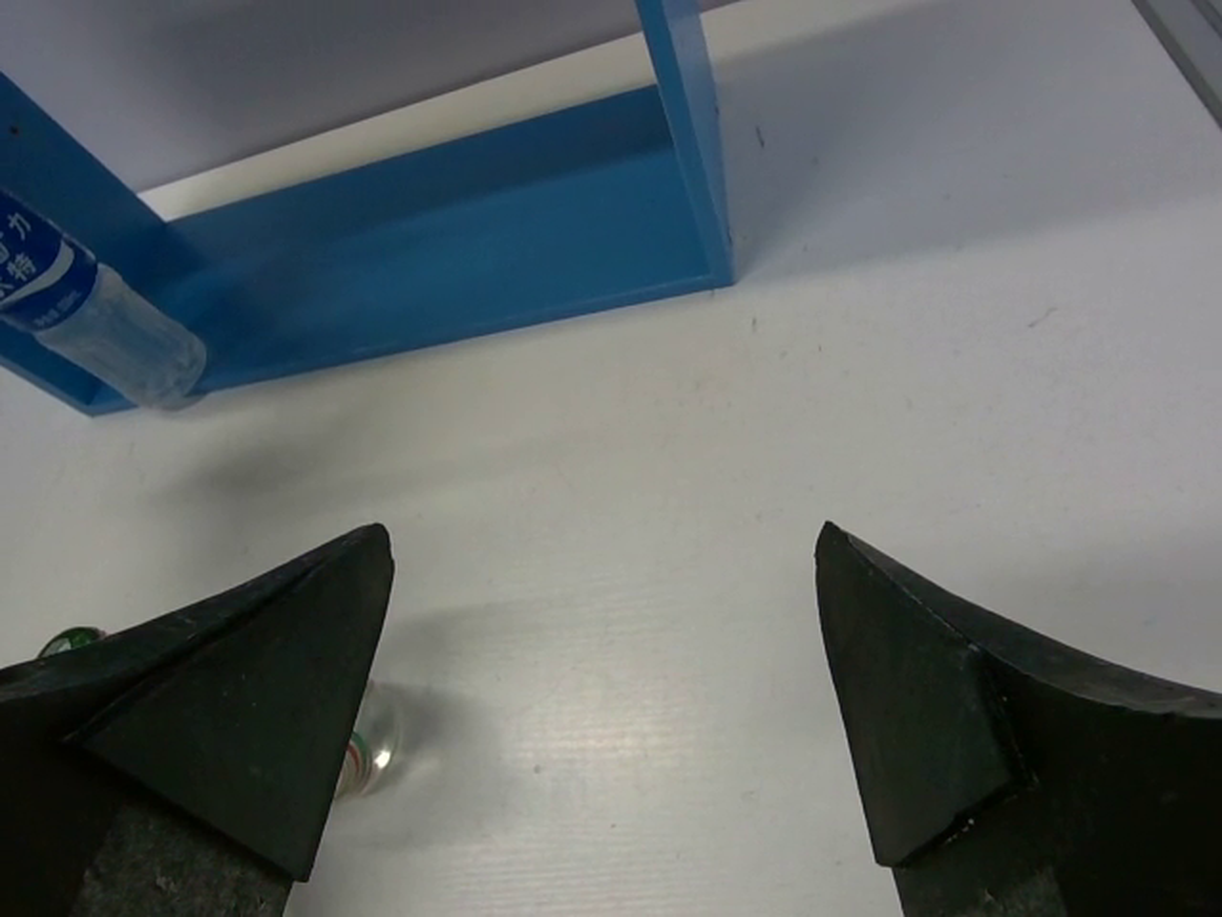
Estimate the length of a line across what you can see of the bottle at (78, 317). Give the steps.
Physical size ~ 6.2 cm
Opposite edges: (55, 351), (111, 272)
Size in pixels = sqrt((111 - 55)**2 + (351 - 272)**2) = 97 px
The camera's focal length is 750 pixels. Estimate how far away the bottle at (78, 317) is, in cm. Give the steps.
Distance = focal length * physical size / size in pixels = 750 * 6.2 / 97 = 47.9 cm
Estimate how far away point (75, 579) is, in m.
0.498
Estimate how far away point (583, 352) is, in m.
0.466
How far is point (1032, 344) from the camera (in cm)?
38.2
